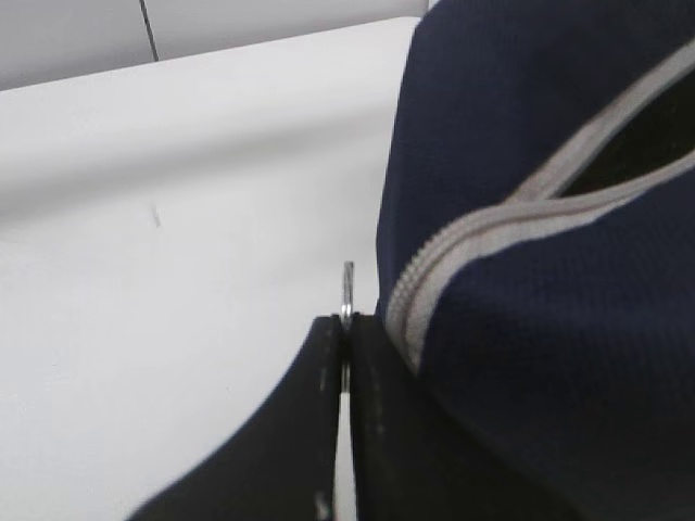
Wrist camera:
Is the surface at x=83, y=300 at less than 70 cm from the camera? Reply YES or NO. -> YES.
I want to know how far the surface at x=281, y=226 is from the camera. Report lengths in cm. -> Estimated at 40.9 cm.
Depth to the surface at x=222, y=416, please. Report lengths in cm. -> About 28.4 cm from the camera.
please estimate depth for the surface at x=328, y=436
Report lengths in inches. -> That's 2.9 in.
